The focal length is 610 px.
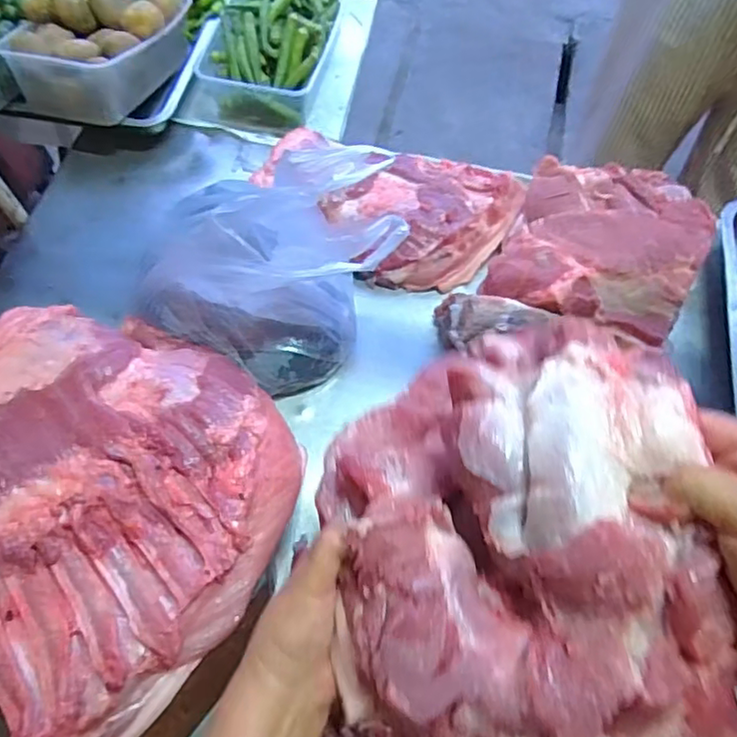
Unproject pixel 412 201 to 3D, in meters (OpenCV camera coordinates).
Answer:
(0.051, -0.196, 0.716)

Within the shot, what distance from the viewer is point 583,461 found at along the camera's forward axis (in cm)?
30.7

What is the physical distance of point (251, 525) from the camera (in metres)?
0.483

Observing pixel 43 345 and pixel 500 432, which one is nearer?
pixel 500 432

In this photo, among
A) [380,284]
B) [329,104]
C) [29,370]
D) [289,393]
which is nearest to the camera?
[29,370]

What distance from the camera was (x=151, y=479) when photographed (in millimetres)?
484

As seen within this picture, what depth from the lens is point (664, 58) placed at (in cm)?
104.6

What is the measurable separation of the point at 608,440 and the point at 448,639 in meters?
0.129

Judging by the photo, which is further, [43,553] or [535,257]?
[535,257]

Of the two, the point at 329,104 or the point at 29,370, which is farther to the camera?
the point at 329,104

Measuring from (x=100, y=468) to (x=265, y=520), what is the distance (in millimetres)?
140

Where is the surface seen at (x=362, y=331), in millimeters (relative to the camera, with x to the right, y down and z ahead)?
(-8, -43, 702)

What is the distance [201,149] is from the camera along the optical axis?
2.657ft

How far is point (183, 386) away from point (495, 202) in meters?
0.420

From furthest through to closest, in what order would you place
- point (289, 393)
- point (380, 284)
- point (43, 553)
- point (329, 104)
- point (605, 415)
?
point (329, 104)
point (380, 284)
point (289, 393)
point (43, 553)
point (605, 415)

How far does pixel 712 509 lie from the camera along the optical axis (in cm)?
28.1

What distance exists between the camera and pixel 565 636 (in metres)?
0.298

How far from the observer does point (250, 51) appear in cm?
79.6

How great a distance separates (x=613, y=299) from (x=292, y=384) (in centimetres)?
34.3

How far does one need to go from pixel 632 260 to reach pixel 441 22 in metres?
1.771

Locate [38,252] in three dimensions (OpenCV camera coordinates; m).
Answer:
(-0.413, -0.146, 0.741)

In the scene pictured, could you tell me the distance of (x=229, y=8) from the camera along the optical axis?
814 millimetres

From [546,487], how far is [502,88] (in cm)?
190.3
